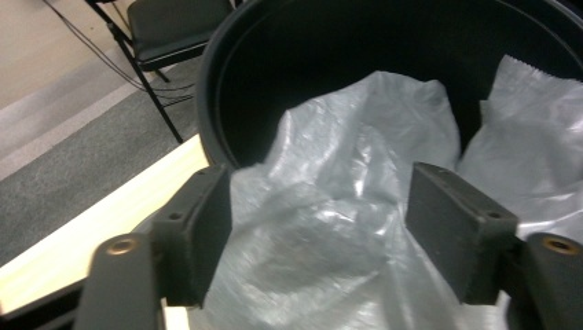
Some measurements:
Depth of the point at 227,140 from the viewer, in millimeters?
194 mm
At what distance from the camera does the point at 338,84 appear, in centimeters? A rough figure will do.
29 cm
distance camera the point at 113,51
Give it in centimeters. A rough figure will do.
127 cm
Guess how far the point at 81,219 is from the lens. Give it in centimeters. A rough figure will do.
45 cm
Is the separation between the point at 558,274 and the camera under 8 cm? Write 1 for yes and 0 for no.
1
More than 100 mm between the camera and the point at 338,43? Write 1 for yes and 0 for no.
1
